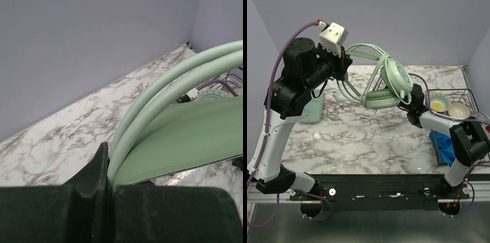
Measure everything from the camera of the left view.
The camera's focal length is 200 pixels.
[request] Verify: the spot at (221, 10) has smaller depth from the camera than the headband @ (205, 136).
[reply] no
[request] Estimate the distance between the camera and the spot at (121, 181). I need it in centimetres.
[reply] about 8.2 centimeters
[request] Pick the nearer of the spot at (147, 57) and the spot at (40, 75).
[reply] the spot at (40, 75)
[request] Compare the depth of the spot at (87, 59) and the spot at (77, 12). Which is farther?
[reply] the spot at (87, 59)
